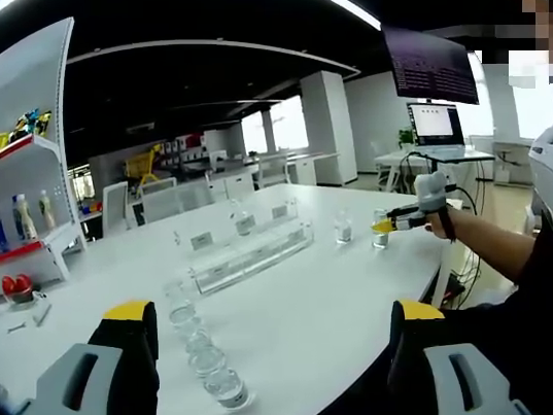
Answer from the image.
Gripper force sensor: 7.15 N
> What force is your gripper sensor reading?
My gripper force sensor reads 7.15 N.
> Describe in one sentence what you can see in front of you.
A white table with clear bottles and a clear tray-like holder on it stands in a bright office-like room, while a person at the right uses a hand-held gripper near one of the bottles.
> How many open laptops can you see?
I can see one open laptop.
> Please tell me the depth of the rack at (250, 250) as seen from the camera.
I'd estimate 0.50 m.
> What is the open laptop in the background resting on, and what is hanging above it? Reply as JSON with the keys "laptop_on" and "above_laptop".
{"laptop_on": "white stand or table", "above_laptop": "large dark screen"}
